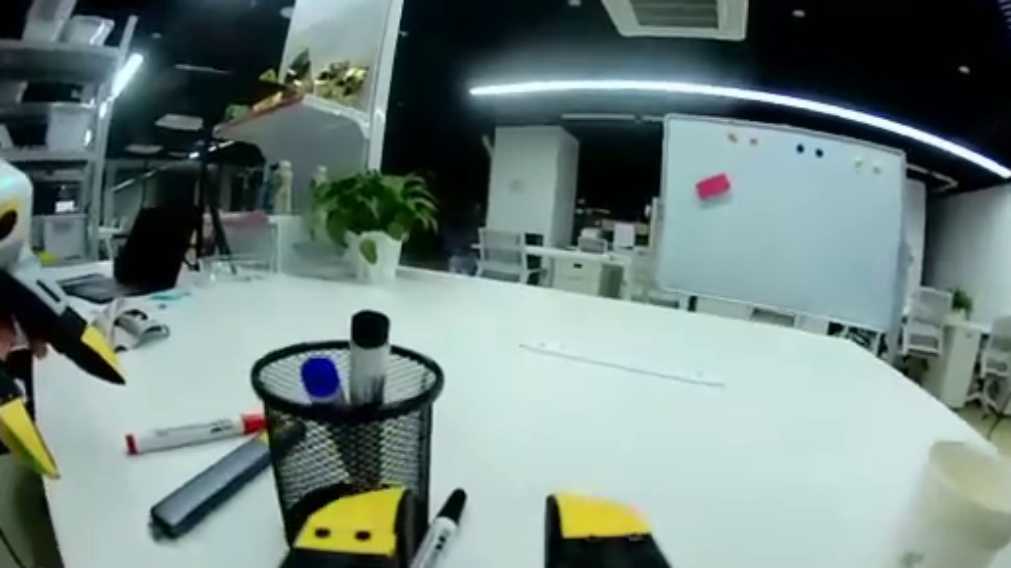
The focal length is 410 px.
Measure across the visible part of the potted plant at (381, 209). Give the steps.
Actual span: about 30.3 cm
Opposite edges: (337, 244), (423, 178)
Apparent span = sqrt((423 - 337)^2 + (244 - 178)^2) = 108 px
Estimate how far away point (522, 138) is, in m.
5.83
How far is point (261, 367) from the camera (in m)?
0.17
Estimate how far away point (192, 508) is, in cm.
16.1
